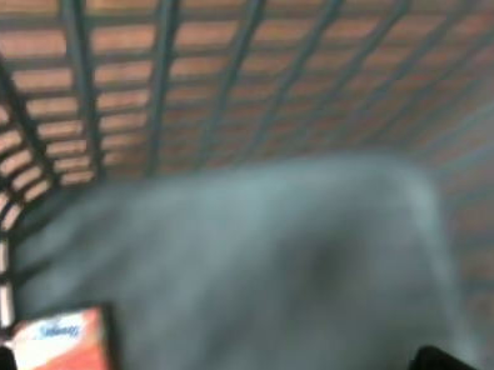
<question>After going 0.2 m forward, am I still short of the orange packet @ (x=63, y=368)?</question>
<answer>No.</answer>
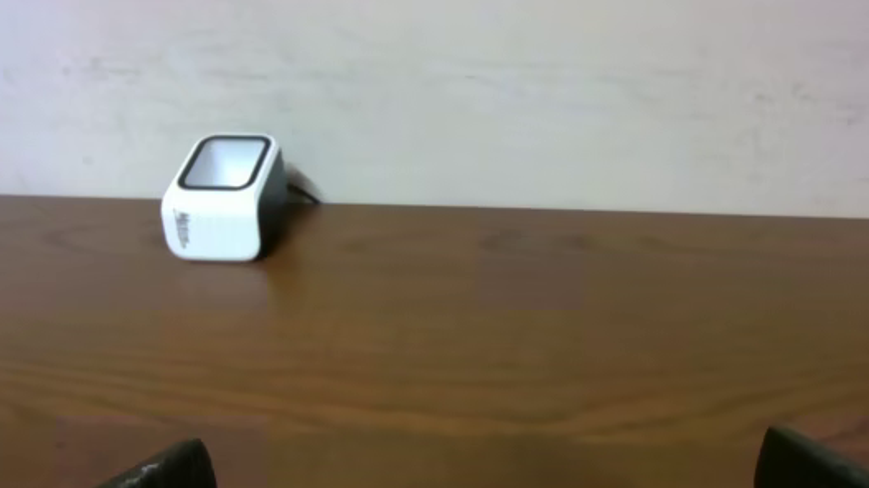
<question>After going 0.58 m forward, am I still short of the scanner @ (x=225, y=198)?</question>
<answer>No.</answer>
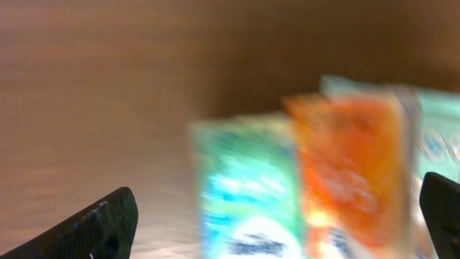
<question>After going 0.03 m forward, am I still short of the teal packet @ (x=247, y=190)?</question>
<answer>Yes.</answer>
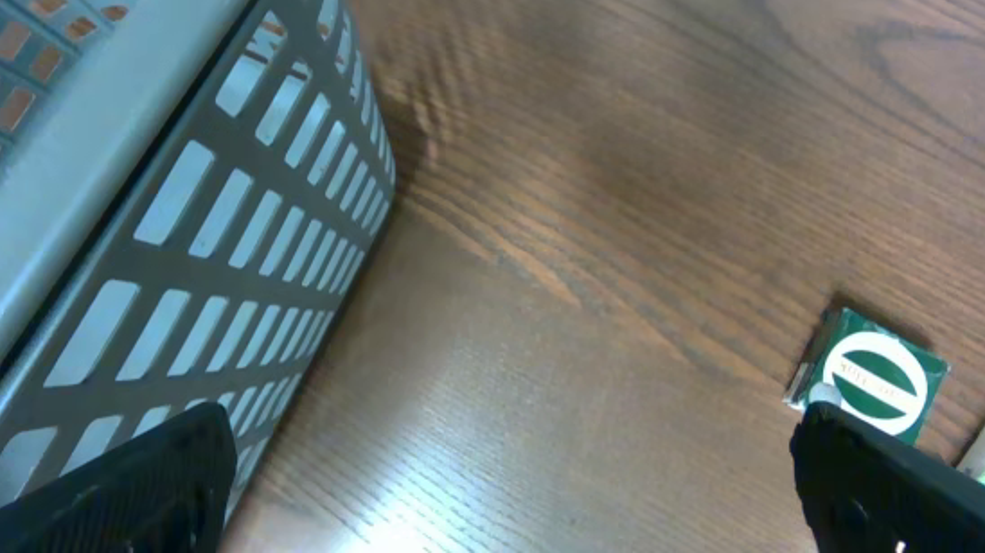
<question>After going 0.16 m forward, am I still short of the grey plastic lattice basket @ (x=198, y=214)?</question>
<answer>No.</answer>
